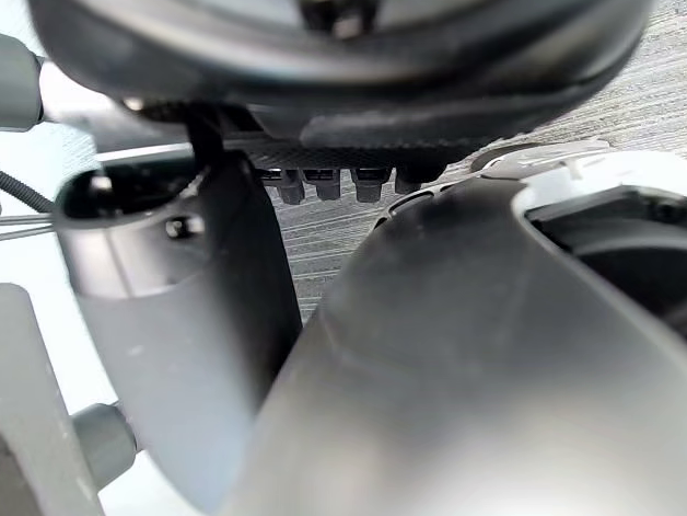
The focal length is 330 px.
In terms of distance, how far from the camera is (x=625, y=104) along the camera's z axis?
437 mm

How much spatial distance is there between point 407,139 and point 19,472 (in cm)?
20.6

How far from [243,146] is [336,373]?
49mm

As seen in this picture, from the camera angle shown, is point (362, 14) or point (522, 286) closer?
point (362, 14)

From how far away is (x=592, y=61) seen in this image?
0.05 meters

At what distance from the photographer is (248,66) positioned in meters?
0.04

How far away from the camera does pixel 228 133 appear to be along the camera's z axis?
6.2 centimetres

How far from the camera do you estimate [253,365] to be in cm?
5.9

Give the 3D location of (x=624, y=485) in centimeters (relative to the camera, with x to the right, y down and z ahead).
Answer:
(4.2, 3.4, 4.7)

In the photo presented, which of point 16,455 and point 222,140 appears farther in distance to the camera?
point 16,455

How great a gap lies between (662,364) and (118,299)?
0.406 ft

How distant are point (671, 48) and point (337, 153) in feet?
1.91

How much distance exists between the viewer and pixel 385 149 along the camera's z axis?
0.08m

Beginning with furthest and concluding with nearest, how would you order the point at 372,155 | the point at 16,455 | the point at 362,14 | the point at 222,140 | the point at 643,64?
the point at 643,64 > the point at 16,455 > the point at 372,155 > the point at 222,140 > the point at 362,14

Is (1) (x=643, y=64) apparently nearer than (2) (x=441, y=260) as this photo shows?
No

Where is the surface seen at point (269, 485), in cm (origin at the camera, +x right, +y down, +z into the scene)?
(-1.2, 3.7, 5.4)

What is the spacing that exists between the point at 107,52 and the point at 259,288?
0.04 metres

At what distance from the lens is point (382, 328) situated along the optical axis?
0.259 feet

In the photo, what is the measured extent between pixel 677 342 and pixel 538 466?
0.07 m

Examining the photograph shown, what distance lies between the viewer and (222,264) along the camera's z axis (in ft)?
0.17

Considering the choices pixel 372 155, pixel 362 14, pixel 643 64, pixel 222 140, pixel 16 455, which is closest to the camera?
pixel 362 14

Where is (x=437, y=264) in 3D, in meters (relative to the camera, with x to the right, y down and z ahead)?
(0.027, 0.002, 0.094)

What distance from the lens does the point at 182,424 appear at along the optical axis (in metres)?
0.06
